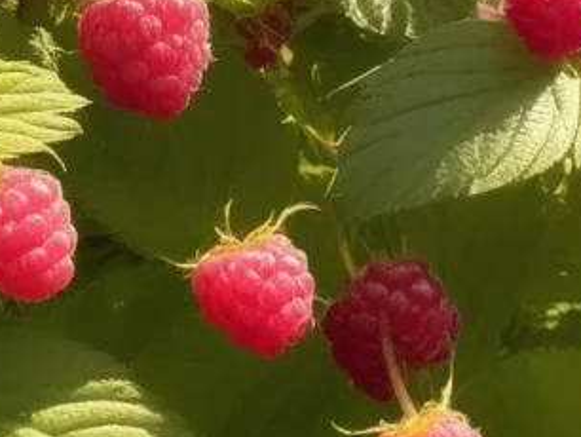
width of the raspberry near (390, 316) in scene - 0.8 in
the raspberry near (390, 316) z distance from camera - 13.6 in
